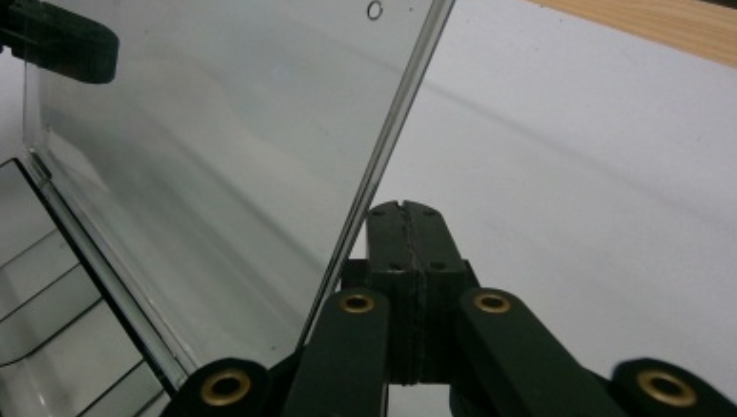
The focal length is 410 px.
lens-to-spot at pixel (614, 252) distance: 17.1 centimetres
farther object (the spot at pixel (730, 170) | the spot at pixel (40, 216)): the spot at pixel (40, 216)
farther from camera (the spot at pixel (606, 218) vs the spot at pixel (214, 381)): the spot at pixel (606, 218)
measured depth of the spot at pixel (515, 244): 17.8 centimetres
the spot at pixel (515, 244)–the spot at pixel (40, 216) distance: 24.6 centimetres
